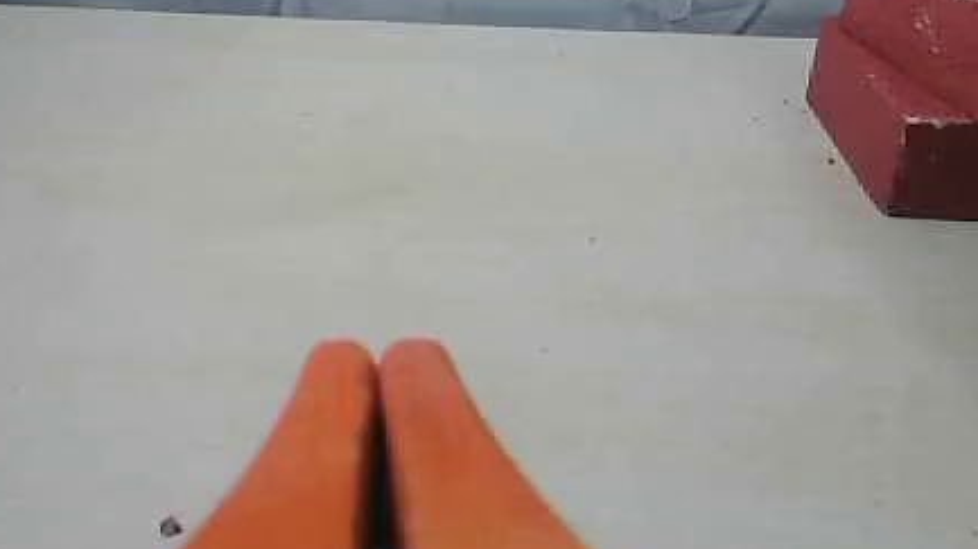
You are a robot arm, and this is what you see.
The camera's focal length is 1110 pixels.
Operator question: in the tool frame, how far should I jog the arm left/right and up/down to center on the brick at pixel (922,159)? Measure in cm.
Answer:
right by 24.2 cm and down by 11.1 cm
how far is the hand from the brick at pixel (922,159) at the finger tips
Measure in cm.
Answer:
about 44.3 cm
